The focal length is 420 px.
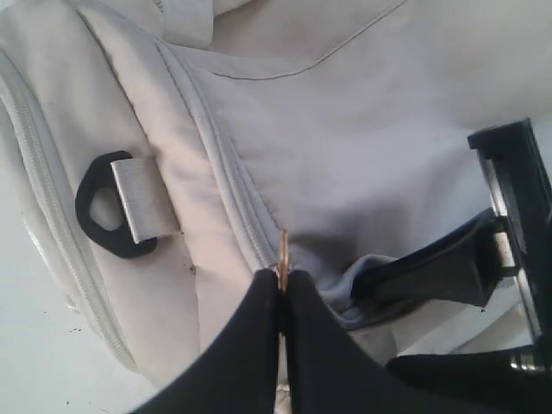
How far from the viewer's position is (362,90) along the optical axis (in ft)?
1.182

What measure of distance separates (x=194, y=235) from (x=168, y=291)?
30mm

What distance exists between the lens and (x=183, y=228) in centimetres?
22.1

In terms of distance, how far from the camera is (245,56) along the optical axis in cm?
33.3

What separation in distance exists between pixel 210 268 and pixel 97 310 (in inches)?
2.15

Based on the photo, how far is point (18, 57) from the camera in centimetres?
20.4

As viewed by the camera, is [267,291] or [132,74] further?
[132,74]

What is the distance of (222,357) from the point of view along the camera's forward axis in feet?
0.245

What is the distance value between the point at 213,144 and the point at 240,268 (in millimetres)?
64

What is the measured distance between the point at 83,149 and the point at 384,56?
0.878 ft

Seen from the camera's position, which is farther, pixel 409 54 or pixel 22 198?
pixel 409 54

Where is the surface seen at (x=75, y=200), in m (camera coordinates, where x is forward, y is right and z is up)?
(0.198, -0.092, -0.006)

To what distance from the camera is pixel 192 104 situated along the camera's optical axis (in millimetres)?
218

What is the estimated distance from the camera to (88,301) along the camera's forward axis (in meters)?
0.198

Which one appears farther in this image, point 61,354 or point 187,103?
point 61,354

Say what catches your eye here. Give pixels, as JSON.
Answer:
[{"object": "black D-ring", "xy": [109, 208]}]

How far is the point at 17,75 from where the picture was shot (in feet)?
0.658

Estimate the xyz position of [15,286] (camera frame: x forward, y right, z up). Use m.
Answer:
(0.360, -0.218, -0.083)
